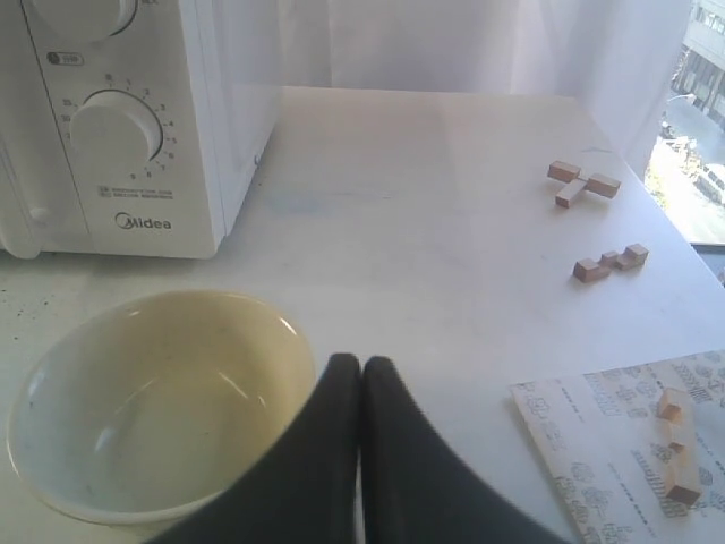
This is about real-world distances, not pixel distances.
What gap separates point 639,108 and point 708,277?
0.422 meters

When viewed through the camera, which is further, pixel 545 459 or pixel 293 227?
pixel 293 227

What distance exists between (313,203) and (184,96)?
183 mm

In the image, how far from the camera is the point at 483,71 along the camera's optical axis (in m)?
0.730

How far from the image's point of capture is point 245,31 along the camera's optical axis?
1.415ft

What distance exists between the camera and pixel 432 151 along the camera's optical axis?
0.562m

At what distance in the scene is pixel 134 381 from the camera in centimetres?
29.2

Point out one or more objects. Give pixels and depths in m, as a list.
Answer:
- printed sheet [590, 455]: 0.276 m

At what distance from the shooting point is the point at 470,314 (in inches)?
14.27

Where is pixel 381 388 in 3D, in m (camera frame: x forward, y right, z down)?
(0.100, 0.004, 0.025)

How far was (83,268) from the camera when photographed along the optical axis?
40.3 cm

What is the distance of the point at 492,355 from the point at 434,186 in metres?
0.208

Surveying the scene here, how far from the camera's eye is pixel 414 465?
0.250ft

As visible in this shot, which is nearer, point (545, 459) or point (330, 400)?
point (330, 400)

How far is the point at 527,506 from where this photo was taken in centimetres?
25.5

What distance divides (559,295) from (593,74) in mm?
457

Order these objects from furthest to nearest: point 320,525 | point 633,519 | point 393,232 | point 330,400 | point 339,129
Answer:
point 339,129 > point 393,232 > point 633,519 > point 330,400 > point 320,525

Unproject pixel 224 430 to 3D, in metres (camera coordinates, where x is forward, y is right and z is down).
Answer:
(0.286, -0.069, 0.093)
